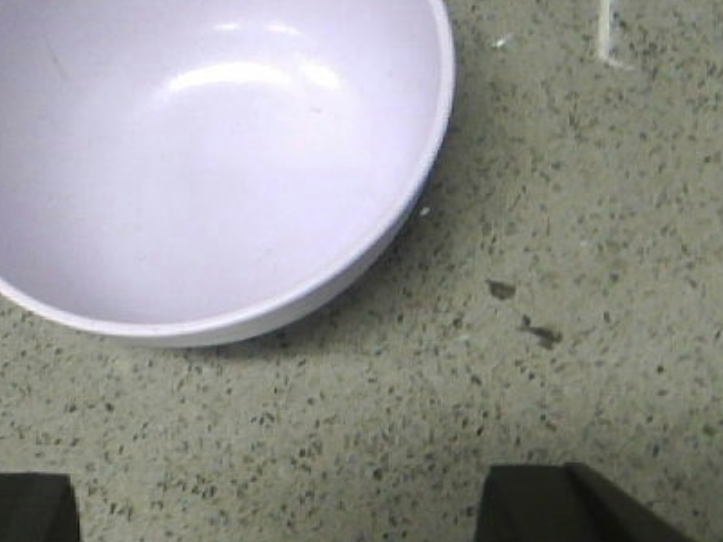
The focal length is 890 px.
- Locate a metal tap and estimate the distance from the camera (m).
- I can't answer that: there isn't a metal tap in the photo.
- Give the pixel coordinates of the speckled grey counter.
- <638, 252>
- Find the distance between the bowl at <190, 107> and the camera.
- About 0.271 metres from the camera.
